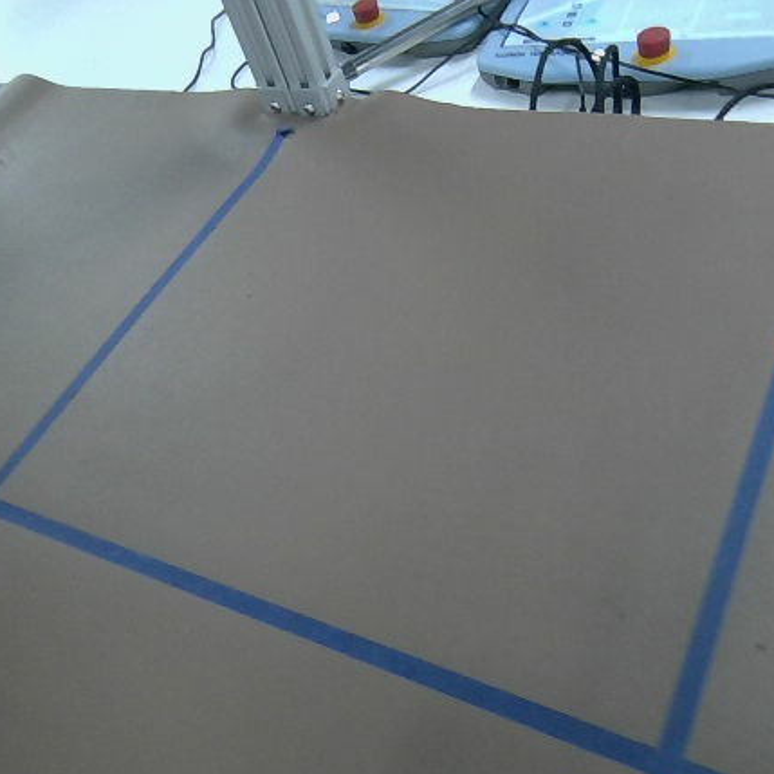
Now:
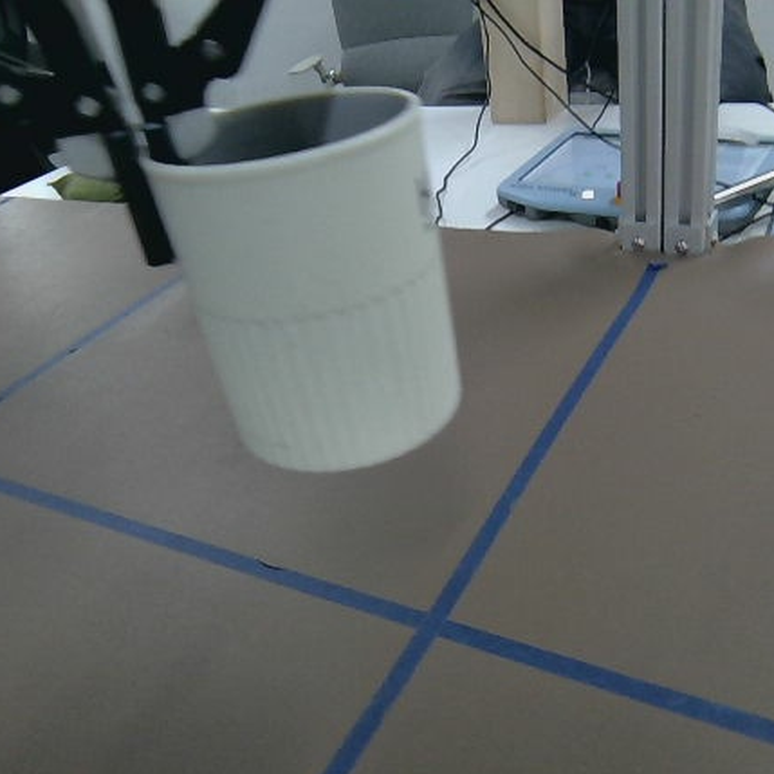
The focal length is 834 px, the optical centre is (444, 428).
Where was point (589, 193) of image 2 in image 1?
[334, 16]
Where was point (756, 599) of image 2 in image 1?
[207, 467]
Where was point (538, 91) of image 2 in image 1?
out of view
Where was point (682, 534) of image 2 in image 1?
[182, 412]
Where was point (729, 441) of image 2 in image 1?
[259, 320]
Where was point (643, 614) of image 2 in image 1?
[123, 484]
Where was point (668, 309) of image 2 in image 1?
[278, 180]
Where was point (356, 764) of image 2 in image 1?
out of view
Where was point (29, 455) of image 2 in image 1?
out of view
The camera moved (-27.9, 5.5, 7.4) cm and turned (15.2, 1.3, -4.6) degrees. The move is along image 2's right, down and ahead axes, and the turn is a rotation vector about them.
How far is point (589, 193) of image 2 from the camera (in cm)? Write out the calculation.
Same point in image 1: (334, 16)
Lens distortion: small
Without the rotation = (334, 16) rotated by (-15.2, -1.3, 4.6) degrees = (347, 256)
Parallax in x = 347 - 589 = -242 px
Pixels from centre = 347 - 444 = -97 px
Depth = (focal length · move right - pixels from centre · move ahead) / parallax = (834 · (-27.9) - (-97) · 7.4) / (-242) = (-23268.6 - (-717.8)) / (-242) = -22550.8 / (-242) = 93.2 cm
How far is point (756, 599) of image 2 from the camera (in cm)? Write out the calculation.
Same point in image 1: (207, 467)
Lens distortion: small
Without the rotation = (207, 467) rotated by (-15.2, -1.3, 4.6) degrees = (163, 676)
Parallax in x = 163 - 756 = -593 px
Pixels from centre = 163 - 444 = -281 px
Depth = (focal length · move right - pixels from centre · move ahead) / parallax = (834 · (-27.9) - (-281) · 7.4) / (-593) = (-23268.6 - (-2079.4)) / (-593) = -21189.2 / (-593) = 35.7 cm
